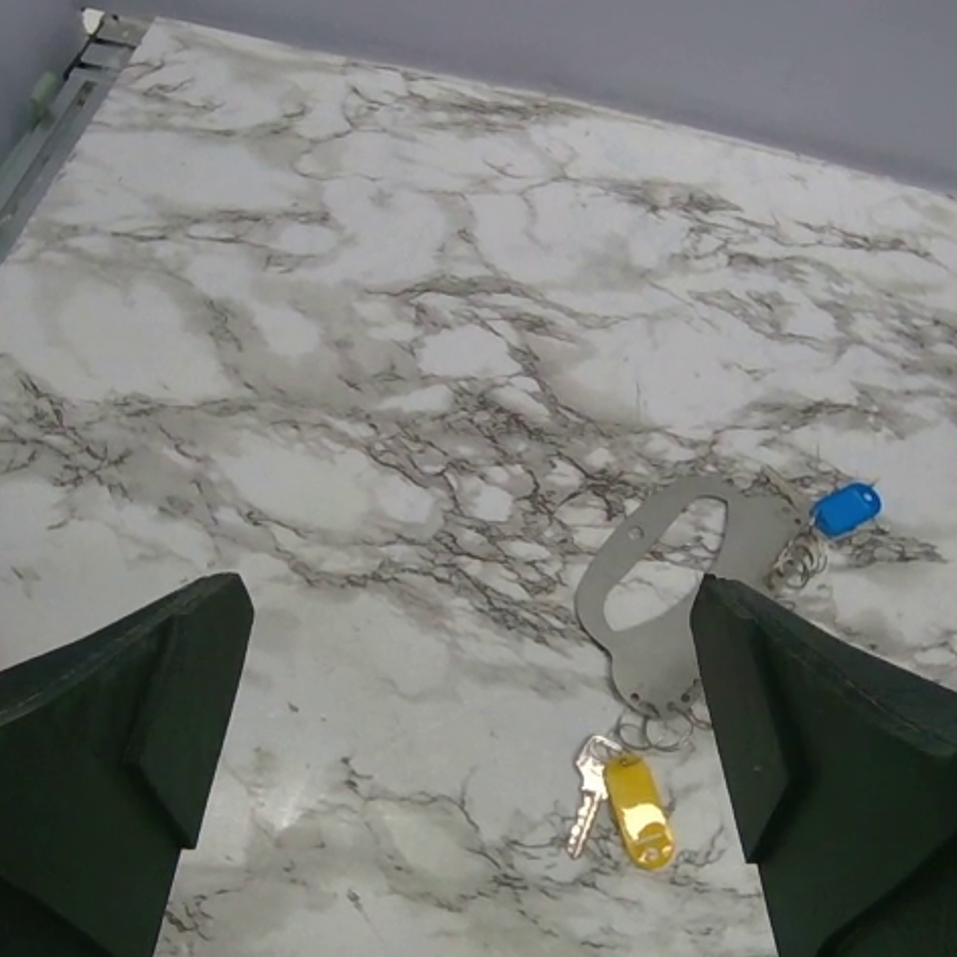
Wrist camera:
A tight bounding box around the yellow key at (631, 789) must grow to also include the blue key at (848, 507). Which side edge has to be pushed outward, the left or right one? right
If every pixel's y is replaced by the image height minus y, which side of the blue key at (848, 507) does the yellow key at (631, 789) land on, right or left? left
